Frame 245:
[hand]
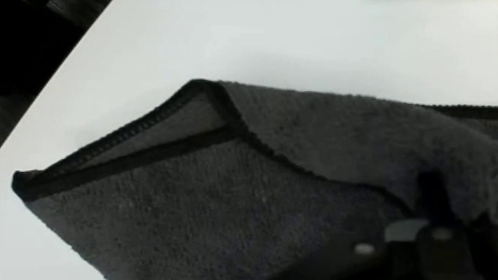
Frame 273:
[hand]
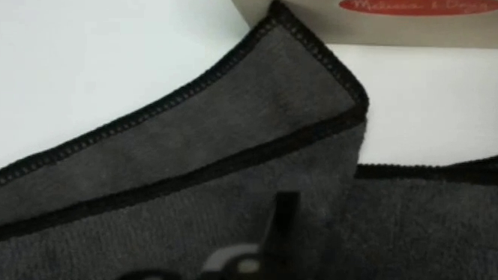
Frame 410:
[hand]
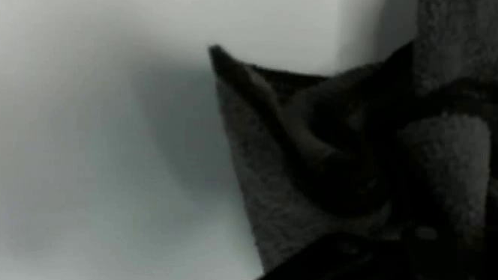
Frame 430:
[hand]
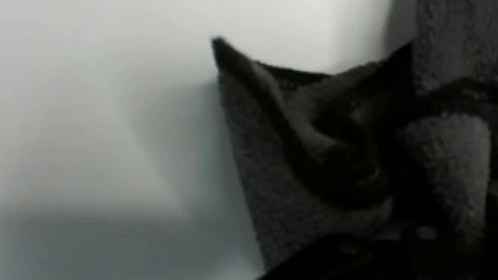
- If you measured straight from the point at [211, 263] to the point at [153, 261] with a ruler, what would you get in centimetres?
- 1.8 cm
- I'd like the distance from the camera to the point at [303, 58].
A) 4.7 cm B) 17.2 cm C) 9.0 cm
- B
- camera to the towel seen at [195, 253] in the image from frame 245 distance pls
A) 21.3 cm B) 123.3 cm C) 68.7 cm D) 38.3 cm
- A
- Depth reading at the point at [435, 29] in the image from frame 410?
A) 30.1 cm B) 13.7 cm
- B
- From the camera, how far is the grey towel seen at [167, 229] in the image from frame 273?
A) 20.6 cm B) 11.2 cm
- A
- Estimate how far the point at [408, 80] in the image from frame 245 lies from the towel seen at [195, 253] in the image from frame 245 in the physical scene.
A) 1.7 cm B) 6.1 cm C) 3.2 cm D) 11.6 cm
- D
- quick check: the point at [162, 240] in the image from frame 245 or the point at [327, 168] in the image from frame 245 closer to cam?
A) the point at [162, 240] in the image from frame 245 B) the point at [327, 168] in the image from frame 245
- B
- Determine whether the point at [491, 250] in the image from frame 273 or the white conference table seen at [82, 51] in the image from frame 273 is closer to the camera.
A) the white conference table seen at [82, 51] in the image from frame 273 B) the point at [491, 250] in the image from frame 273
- B
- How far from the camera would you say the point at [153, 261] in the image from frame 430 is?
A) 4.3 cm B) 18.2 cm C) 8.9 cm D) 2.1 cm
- B
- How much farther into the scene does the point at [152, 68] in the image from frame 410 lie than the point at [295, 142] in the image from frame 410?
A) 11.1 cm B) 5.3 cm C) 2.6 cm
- C
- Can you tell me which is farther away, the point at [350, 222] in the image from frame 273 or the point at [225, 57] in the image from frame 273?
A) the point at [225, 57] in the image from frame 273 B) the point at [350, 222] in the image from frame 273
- A
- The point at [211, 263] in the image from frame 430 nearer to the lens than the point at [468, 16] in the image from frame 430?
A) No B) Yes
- A
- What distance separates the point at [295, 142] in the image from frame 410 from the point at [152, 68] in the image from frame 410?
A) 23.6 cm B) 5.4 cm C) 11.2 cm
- B
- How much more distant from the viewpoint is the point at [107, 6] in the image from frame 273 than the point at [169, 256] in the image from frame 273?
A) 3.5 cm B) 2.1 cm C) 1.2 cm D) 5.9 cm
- D
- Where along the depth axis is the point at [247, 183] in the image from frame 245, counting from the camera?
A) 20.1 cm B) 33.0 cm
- A
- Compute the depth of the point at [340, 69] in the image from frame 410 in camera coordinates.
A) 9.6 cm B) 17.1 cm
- B
